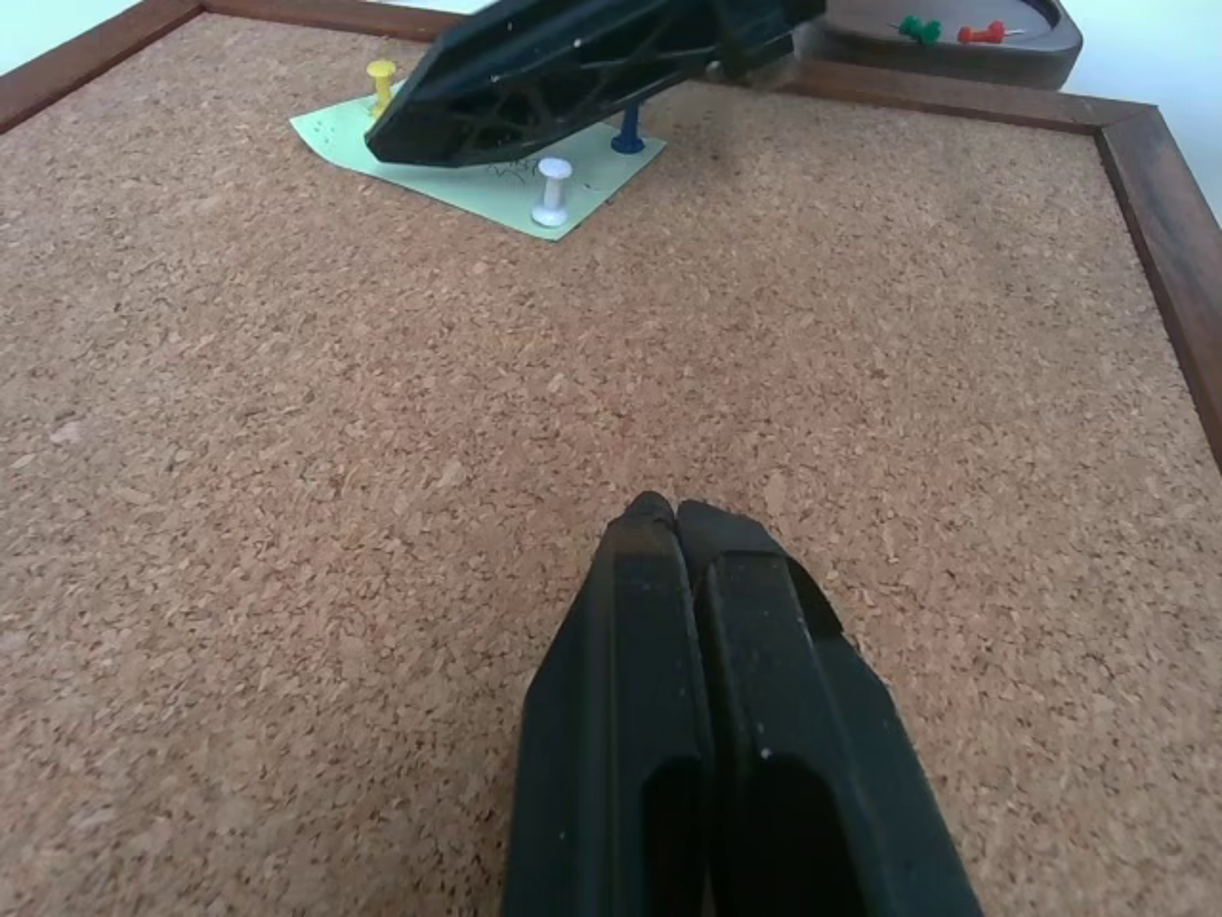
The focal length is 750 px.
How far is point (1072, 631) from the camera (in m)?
0.100
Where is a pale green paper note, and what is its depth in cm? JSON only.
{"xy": [499, 191], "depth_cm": 16.4}
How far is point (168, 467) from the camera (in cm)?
11.2
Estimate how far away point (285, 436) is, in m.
0.117
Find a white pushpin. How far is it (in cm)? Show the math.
Position in the image: (548, 211)
Opposite edges: (548, 226), (554, 158)
Size in the image = sqrt((554 - 548)^2 + (226 - 158)^2) = 68 px
Physical size: about 1.4 cm
Distance = focal length * physical size / size in the image = 750 * 1.4 / 68 = 15.4 cm
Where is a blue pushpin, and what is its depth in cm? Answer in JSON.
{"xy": [625, 142], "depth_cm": 17.8}
